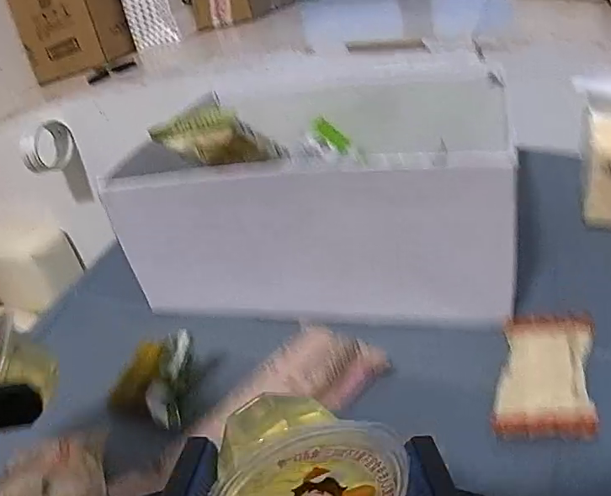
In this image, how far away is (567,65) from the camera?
17.68 inches

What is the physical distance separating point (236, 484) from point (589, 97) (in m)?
0.42

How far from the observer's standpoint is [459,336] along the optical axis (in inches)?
12.59

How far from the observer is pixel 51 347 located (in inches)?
15.91

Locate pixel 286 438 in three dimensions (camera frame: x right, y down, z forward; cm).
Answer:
(-0.4, 3.5, 9.2)

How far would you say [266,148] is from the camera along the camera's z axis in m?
0.41

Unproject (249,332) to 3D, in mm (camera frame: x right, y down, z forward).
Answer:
(-40, 60, 366)

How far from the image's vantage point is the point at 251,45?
2.153 ft

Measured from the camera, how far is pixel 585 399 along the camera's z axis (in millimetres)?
239

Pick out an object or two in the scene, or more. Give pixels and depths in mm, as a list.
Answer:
- jelly cup (306, 491): 93 mm

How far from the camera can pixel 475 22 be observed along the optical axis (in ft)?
1.82

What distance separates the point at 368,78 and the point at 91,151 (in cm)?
51.4

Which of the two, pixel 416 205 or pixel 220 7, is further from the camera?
pixel 220 7

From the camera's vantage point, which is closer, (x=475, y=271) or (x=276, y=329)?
(x=475, y=271)

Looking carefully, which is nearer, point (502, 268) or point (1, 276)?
point (502, 268)

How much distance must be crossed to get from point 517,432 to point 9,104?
3.438 feet

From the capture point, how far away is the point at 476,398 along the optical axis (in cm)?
27.5

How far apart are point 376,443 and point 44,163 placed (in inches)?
31.39
